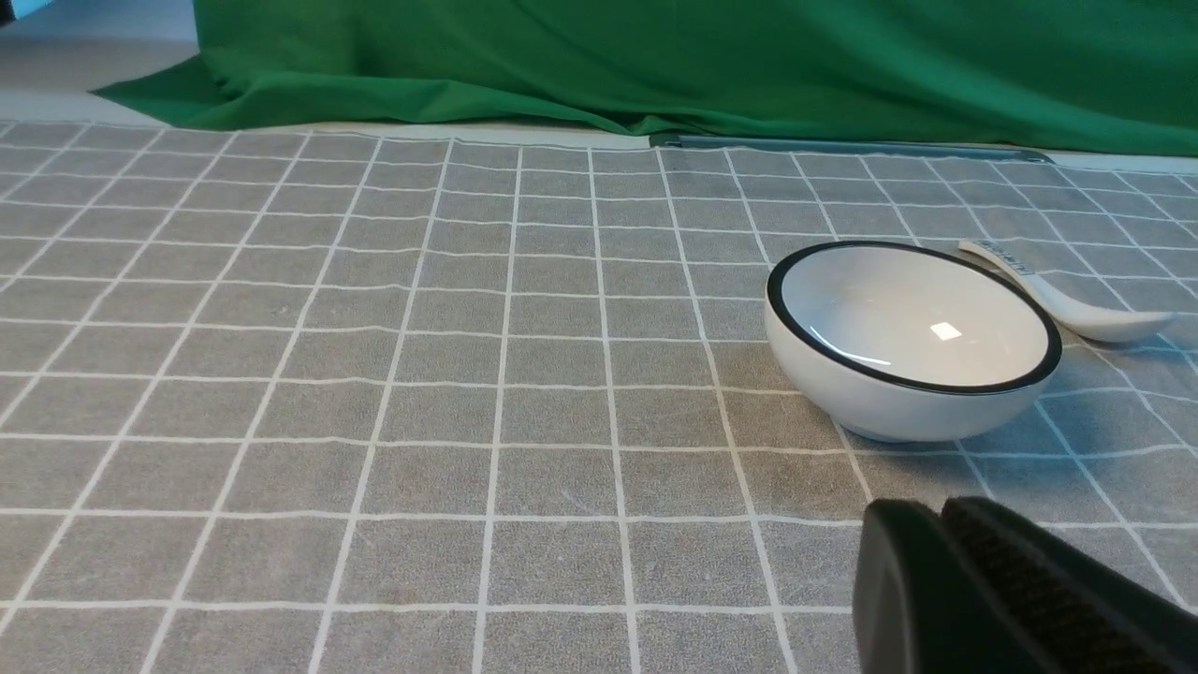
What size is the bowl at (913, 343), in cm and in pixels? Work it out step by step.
Physical span: about 10.9 cm
Edge pixels: (767, 333), (1061, 355)
Span in pixels = sqrt((1061 - 767)^2 + (355 - 333)^2) = 295 px
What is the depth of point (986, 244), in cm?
50.1
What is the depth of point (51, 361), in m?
0.369
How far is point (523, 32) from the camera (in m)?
0.606
